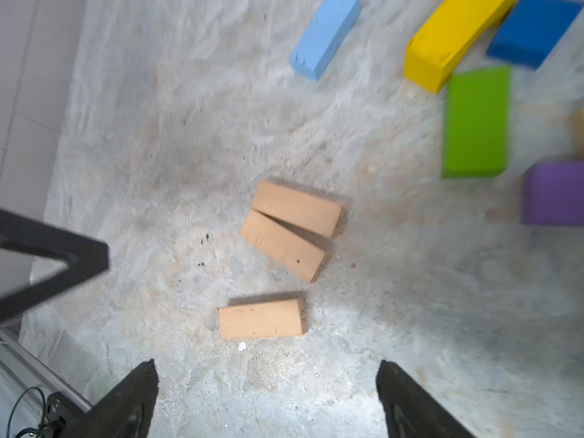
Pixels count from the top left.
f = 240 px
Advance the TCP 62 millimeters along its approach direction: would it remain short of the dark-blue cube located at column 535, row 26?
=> Yes
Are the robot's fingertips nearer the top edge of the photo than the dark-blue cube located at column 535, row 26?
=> No
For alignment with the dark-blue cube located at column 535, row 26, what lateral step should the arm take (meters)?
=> Right: 0.155 meters
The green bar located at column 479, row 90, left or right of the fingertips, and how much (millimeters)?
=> Right: 132 millimeters
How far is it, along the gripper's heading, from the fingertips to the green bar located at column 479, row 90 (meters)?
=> 0.107 meters
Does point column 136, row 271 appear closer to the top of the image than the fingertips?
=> Yes
